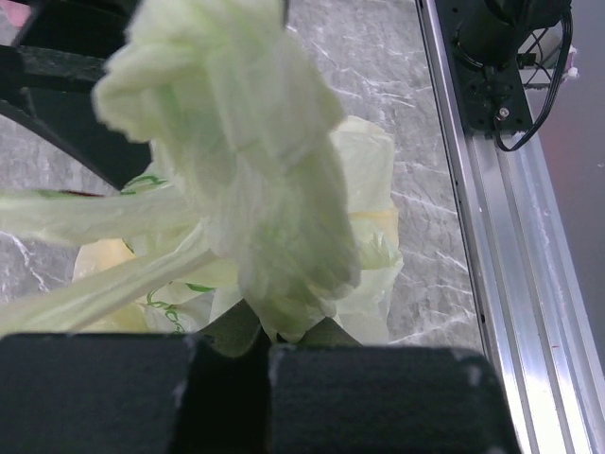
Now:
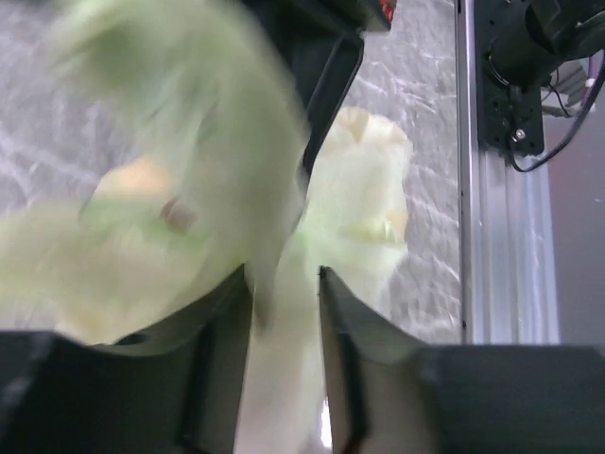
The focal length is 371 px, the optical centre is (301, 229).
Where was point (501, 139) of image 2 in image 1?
[485, 121]
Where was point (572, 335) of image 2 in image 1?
[601, 310]
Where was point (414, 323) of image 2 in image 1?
[428, 325]
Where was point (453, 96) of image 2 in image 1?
[429, 87]
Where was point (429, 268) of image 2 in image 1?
[434, 264]
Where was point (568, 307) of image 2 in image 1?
[591, 281]
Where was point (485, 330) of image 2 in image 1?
[505, 319]
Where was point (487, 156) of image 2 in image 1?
[474, 141]
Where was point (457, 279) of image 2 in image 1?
[465, 271]
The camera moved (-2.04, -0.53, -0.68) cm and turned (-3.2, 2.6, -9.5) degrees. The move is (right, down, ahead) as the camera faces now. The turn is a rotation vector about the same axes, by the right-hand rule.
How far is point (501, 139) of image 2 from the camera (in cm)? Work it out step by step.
Same point in image 1: (485, 121)
Lens distortion: small
With the camera's turn undone = (485, 121) rotated by (3.2, -2.6, 9.5) degrees = (484, 131)
Shift in x = 484 - 501 = -17 px
Pixels from centre = 484 - 301 = 183 px
Depth = (focal length * move right - pixels from centre * move ahead) / shift = (371 * (-2.04) - 183 * (-0.68)) / (-17) = (-756.84 - (-124.44)) / (-17) = -632.4 / (-17) = 37.2 cm
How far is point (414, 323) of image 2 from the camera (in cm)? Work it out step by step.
Same point in image 1: (428, 325)
Lens distortion: small
With the camera's turn undone = (428, 325) rotated by (3.2, -2.6, 9.5) degrees = (393, 320)
Shift in x = 393 - 414 = -21 px
Pixels from centre = 393 - 301 = 92 px
Depth = (focal length * move right - pixels from centre * move ahead) / shift = (371 * (-2.04) - 92 * (-0.68)) / (-21) = (-756.84 - (-62.56)) / (-21) = -694.28 / (-21) = 33.1 cm
